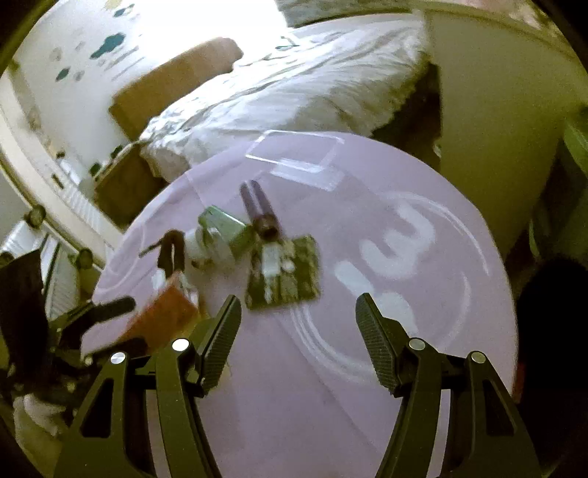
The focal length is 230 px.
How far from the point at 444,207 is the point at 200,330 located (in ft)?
0.66

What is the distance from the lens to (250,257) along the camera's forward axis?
0.21 meters

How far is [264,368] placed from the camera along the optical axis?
151 mm

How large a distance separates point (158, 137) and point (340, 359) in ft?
5.82

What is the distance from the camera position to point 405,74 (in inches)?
26.92

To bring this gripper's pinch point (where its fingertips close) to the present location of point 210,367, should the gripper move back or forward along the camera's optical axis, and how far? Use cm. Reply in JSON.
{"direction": "back", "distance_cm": 6.0}

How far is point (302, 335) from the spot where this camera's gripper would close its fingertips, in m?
0.04

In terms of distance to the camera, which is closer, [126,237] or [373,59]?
[126,237]

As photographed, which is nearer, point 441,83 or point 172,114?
point 441,83

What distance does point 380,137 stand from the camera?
0.75m

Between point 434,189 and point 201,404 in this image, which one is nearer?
point 201,404

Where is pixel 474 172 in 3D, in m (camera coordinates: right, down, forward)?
(0.533, -0.216, 0.498)

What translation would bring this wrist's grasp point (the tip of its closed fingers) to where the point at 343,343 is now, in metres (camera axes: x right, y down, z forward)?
(0.032, 0.031, 0.014)

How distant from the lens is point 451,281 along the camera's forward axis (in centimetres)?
13.4

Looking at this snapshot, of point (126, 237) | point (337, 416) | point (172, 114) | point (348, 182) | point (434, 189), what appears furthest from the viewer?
point (172, 114)

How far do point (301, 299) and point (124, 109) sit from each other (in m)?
2.44

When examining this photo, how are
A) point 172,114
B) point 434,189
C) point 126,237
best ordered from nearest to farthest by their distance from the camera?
point 434,189
point 126,237
point 172,114

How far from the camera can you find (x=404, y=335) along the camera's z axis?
80mm

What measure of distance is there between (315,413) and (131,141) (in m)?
2.48

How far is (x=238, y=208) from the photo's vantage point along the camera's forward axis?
26.6 cm

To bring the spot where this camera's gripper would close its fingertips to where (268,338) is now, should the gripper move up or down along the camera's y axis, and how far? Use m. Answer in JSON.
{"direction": "down", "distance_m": 0.035}

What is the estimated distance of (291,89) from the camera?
620 mm

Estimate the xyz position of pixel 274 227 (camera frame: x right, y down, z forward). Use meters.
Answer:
(-0.019, -0.016, 0.209)

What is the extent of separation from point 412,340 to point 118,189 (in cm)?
215.4

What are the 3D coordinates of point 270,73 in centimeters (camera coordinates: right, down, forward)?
(-18.9, -128.6, 134.4)

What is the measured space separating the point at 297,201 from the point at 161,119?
1980mm

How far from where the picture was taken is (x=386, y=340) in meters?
0.08
